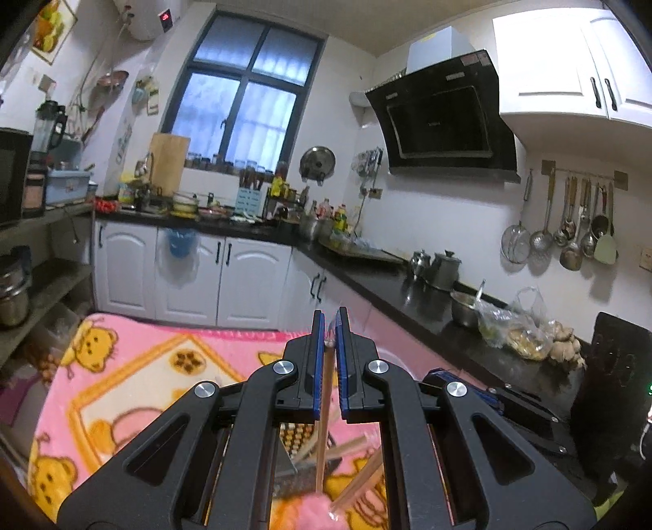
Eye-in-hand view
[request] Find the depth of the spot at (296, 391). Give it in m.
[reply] 0.07 m
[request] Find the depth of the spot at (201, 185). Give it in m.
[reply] 1.66 m
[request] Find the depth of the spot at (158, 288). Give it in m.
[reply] 1.24 m
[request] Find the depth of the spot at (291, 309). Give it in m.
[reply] 1.45 m
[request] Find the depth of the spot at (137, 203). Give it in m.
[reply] 1.16 m
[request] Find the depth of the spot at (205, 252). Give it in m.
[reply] 1.31 m
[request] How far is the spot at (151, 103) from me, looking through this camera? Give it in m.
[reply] 1.28 m
